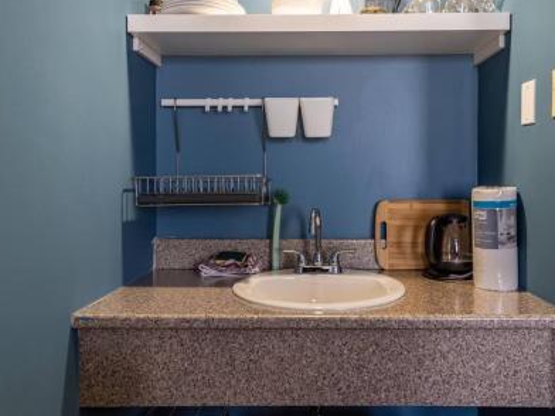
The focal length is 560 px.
[request] Of the white floating shelf and the spot at pixel (525, 340), which one is farther from the camera?
[reply] The white floating shelf
[request] i need the depth for the white paper towel roll
A rough figure will do.
[reply] 150 cm
[request] I'd like the distance from the camera to the speckled granite countertop. A rough figure will do.
[reply] 133 cm
[request] How far away from the viewer does the spot at pixel (319, 255) sit? A rough figure will do.
[reply] 178 cm
